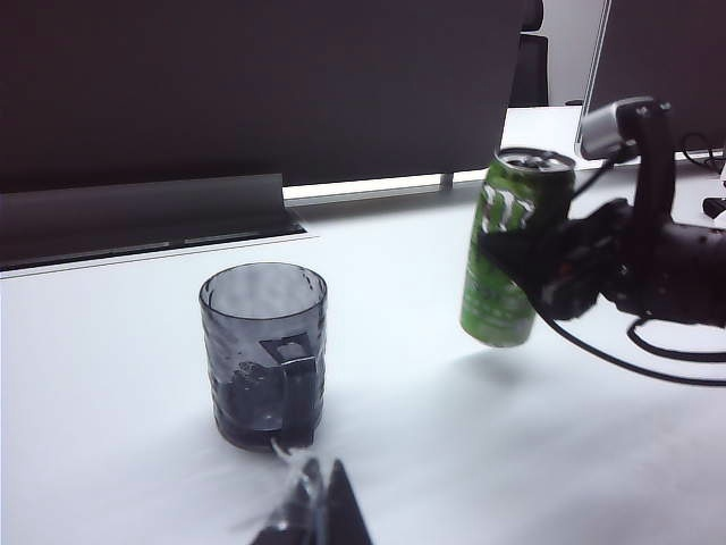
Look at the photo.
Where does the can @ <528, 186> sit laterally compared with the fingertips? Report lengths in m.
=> 0.106 right
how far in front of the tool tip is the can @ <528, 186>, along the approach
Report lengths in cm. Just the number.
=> 25.3
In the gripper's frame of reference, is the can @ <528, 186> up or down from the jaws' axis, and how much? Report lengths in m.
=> 0.032 down
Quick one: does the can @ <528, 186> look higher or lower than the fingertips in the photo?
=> higher
